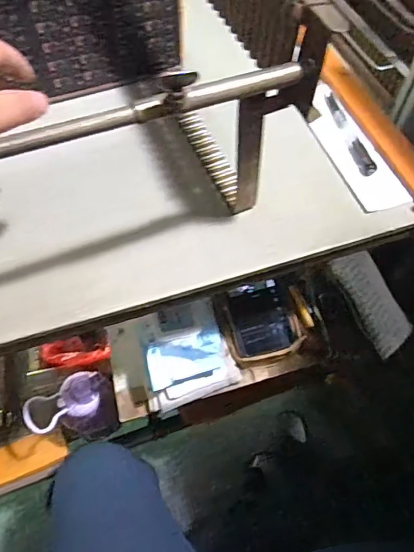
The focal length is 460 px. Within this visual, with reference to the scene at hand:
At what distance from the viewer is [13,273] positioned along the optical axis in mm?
464

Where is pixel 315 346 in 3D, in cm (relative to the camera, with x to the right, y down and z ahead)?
(15.3, 9.7, 64.2)

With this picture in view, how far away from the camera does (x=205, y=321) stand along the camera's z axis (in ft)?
2.01

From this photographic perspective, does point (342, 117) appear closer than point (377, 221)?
No

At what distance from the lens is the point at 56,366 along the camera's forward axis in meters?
0.82

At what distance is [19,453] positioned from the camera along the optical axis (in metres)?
0.83

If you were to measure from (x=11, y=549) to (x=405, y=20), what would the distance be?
131.8 cm

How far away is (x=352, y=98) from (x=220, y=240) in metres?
0.27

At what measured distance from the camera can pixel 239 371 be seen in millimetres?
634

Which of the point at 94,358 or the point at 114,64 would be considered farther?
the point at 94,358

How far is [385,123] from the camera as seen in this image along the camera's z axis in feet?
1.74

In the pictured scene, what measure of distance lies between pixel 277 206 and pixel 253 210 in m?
0.03

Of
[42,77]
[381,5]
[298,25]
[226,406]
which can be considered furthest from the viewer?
[226,406]

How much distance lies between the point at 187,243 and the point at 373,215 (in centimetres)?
20.2

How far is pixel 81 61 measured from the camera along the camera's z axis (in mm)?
525

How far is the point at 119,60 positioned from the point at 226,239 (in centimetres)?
26.4

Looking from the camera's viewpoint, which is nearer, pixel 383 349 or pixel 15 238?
pixel 15 238

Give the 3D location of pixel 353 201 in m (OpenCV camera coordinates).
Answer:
(0.161, -0.082, 0.484)

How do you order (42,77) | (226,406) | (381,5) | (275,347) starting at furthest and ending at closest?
(226,406) → (381,5) → (275,347) → (42,77)

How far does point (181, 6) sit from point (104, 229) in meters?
0.28

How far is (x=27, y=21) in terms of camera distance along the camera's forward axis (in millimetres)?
466

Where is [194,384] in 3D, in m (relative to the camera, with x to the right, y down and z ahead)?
(-0.015, 0.141, 0.620)

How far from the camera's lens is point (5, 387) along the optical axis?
86.6cm
